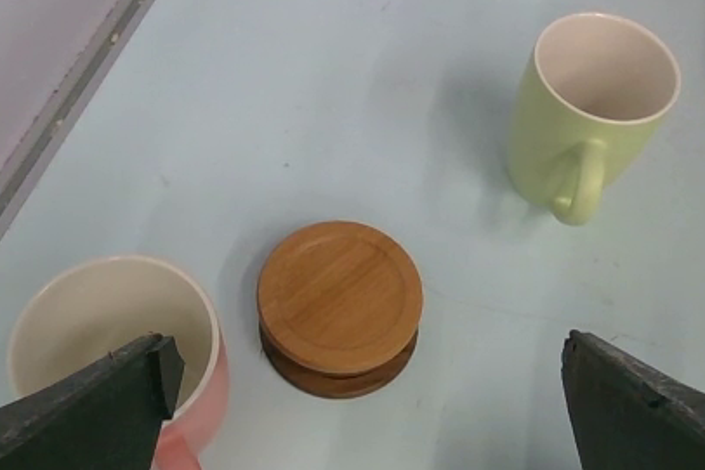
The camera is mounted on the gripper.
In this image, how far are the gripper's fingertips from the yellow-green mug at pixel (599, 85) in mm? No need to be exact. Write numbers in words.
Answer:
Three hundred twenty-seven millimetres.
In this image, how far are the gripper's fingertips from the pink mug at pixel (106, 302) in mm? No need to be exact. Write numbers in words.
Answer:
One hundred ninety-four millimetres.
